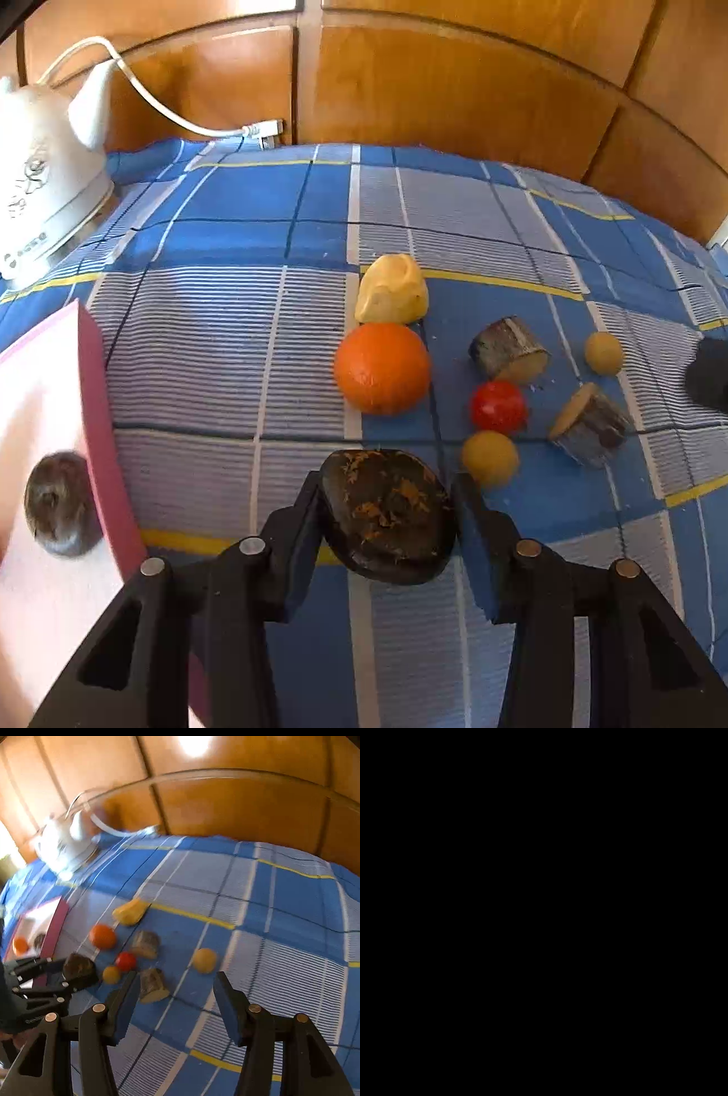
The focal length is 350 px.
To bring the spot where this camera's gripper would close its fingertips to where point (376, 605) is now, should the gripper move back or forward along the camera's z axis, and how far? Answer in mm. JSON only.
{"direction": "back", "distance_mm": 23}

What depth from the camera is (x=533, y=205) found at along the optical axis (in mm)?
284

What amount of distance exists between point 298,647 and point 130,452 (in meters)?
0.108

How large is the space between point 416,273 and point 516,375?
7.1cm

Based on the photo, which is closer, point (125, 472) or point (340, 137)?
point (125, 472)

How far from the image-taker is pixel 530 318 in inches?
7.75

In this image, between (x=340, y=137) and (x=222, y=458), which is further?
(x=340, y=137)

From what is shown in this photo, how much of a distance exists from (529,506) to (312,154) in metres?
0.346

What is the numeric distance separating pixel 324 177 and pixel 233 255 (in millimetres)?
126

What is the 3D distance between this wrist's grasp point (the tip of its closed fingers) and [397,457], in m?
0.022

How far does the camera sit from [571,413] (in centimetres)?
13.8

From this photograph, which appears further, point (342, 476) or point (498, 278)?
point (498, 278)

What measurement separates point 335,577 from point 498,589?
0.070 meters

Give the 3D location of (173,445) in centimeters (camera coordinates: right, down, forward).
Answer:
(-8.4, 3.4, 13.1)

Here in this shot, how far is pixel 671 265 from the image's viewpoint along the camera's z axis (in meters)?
0.257

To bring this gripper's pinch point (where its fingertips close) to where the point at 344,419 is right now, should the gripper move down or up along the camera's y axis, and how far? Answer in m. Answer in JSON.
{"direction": "up", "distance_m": 0.021}

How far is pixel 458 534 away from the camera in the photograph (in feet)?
0.302

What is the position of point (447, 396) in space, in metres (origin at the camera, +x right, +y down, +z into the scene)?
(0.039, 0.015, 0.160)

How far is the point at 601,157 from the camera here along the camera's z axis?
0.327m

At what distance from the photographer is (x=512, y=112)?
0.300 metres

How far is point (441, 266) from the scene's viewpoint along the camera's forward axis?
21.3 cm

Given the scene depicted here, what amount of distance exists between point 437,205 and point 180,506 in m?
0.269

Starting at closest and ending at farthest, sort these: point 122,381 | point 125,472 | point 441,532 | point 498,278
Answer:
point 441,532 < point 125,472 < point 122,381 < point 498,278

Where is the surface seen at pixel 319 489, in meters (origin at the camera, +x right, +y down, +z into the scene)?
(-0.014, 0.039, 0.101)

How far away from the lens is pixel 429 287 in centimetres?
20.0

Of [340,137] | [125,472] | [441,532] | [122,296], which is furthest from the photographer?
[340,137]

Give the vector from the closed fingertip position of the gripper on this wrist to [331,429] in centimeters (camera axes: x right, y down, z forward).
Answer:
(-2.3, -1.7, 1.8)
